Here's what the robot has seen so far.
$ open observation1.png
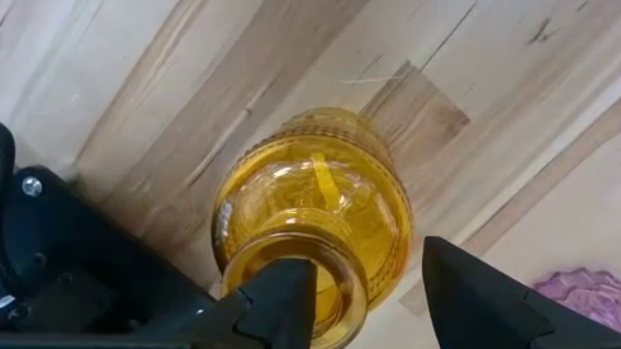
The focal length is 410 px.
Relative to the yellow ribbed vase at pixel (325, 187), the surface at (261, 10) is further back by 7.6 centimeters.
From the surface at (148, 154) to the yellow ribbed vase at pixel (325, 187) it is 13.4 centimeters.
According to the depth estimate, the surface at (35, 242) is 20.8 centimeters from the camera.
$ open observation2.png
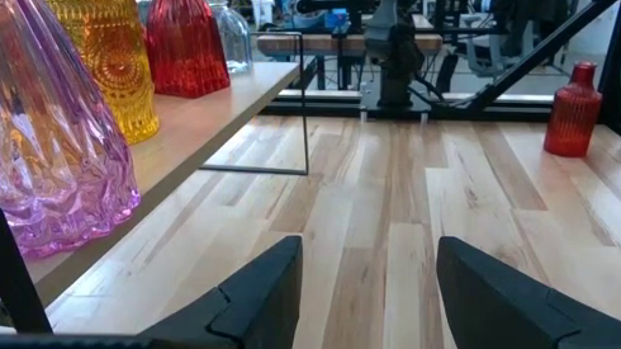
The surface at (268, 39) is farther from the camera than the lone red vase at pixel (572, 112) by 127.0 centimeters.
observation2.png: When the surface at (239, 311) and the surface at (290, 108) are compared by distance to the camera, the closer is the surface at (239, 311).
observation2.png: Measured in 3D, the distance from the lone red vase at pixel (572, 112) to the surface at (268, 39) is 146.9 centimeters.
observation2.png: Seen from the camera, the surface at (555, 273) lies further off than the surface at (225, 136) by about 4.9 centimeters.
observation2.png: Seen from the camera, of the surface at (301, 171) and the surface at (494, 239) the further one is the surface at (301, 171).
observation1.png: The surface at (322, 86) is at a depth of 19.7 centimeters.
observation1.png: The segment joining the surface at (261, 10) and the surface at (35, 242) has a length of 15.7 centimeters.
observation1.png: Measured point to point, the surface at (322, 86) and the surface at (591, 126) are 13.0 centimeters apart.
